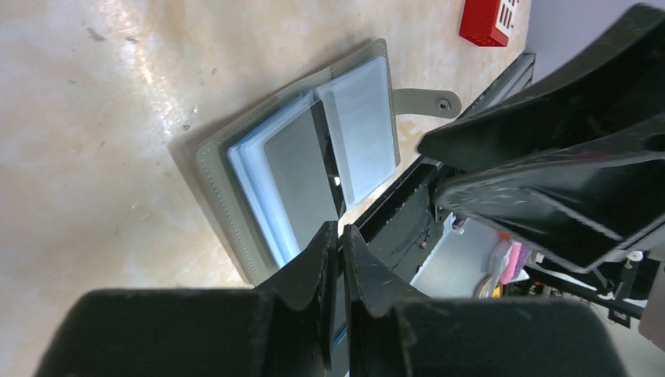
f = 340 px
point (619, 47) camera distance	15.4 cm
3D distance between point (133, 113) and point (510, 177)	15.5 cm
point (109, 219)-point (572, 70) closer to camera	point (109, 219)
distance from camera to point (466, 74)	38.5 cm
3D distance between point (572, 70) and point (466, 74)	23.3 cm
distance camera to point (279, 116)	17.0 cm
